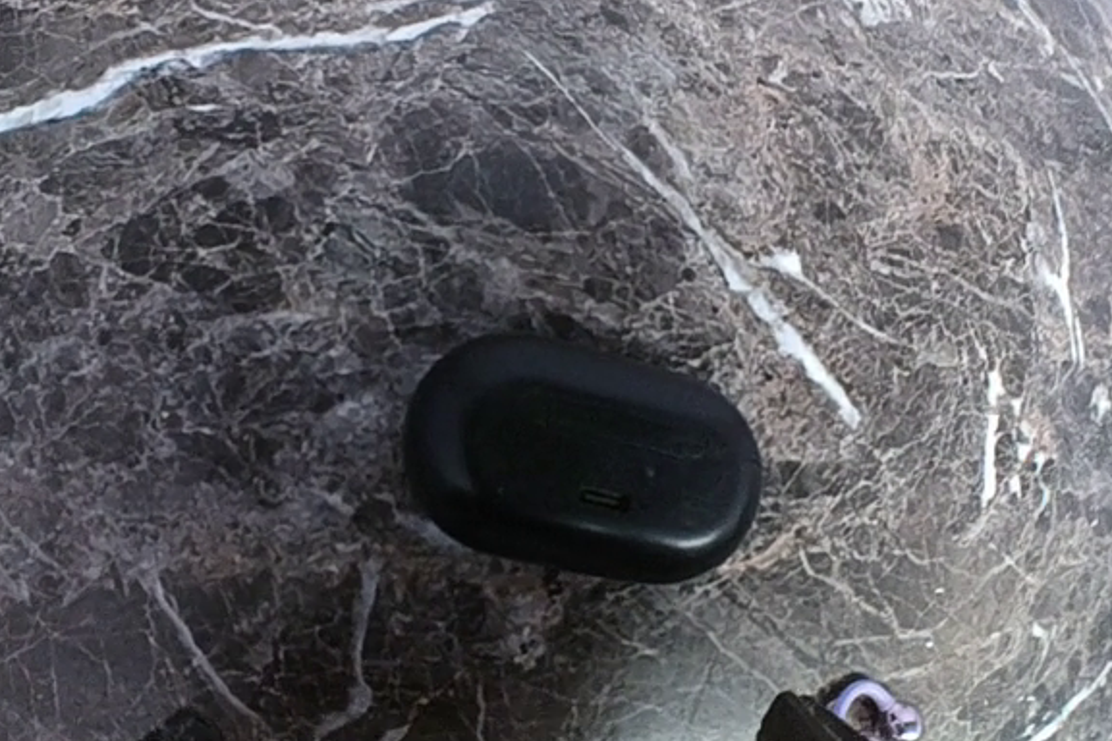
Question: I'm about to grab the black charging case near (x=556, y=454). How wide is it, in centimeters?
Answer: Somewhere near 3.7 cm.

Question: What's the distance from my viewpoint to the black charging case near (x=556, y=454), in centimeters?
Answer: I'd say 10.7 cm.

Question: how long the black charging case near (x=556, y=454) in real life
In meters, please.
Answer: It comes to about 0.063 m.

